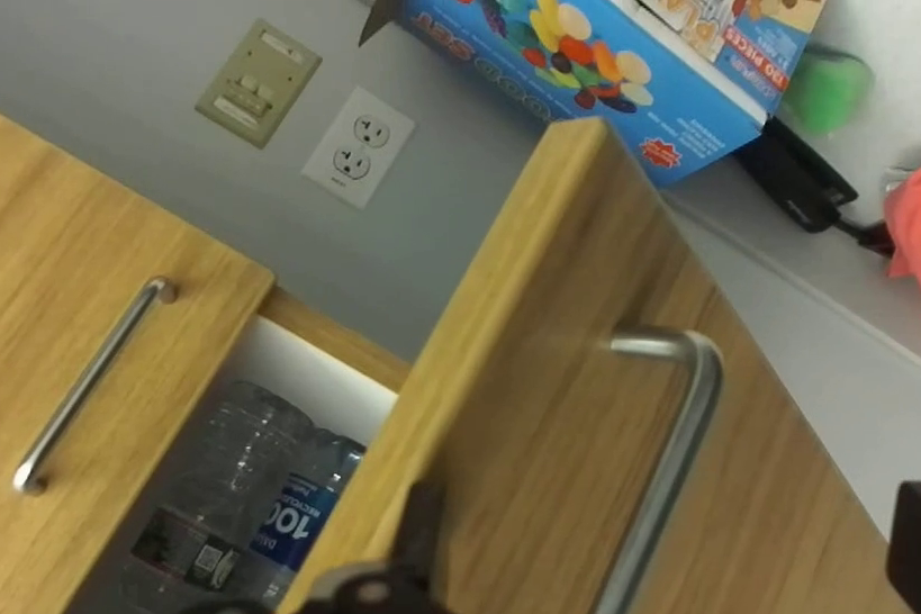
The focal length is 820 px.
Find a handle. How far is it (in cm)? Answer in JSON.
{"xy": [160, 292], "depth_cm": 37.7}
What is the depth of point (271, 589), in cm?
56.2
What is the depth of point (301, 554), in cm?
57.1
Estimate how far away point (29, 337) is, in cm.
36.5
